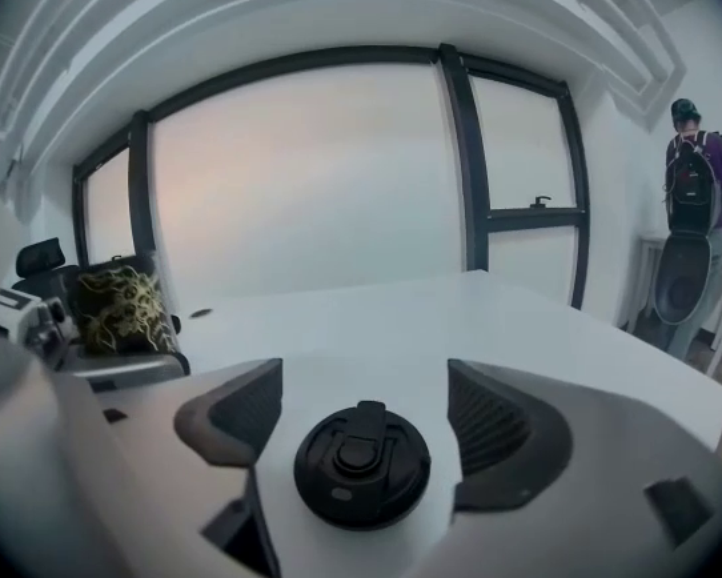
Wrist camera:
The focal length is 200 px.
depth from camera for point column 470, row 329
Use cm.
=> ~30.6 cm
distance from camera to point column 420, row 151 in cm?
=> ~76.1 cm
Looking at this photo, what's the depth of point column 296, row 235 in cm?
=> ~84.5 cm
Along the viewing direction, how far away is point column 291, row 209 in cm?
=> ~81.1 cm
What's the z-distance of point column 187, row 241 from the camera in cm?
=> ~81.5 cm
What's the distance from my viewpoint to point column 484, row 135 in cm?
=> ~73.0 cm
